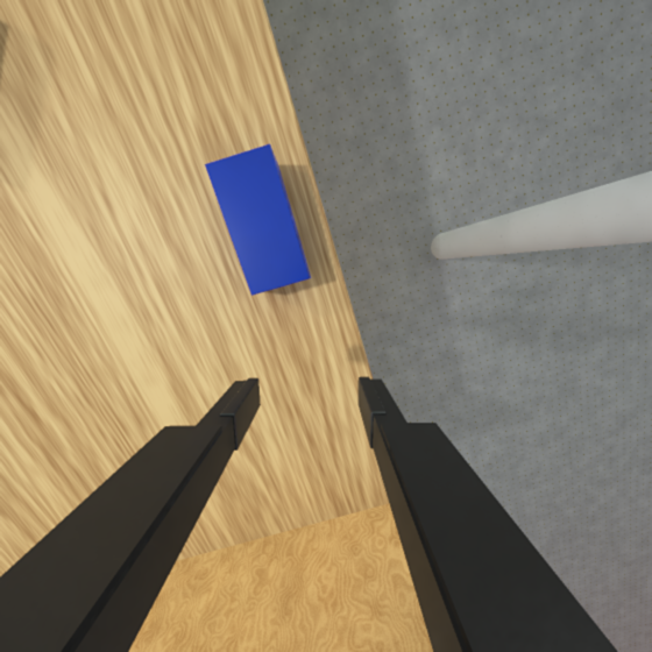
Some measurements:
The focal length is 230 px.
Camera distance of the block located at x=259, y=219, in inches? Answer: roughly 7.8 inches
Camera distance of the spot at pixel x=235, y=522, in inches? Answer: roughly 12.8 inches
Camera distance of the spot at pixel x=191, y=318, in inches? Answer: roughly 10.1 inches
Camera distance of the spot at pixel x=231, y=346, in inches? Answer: roughly 10.4 inches
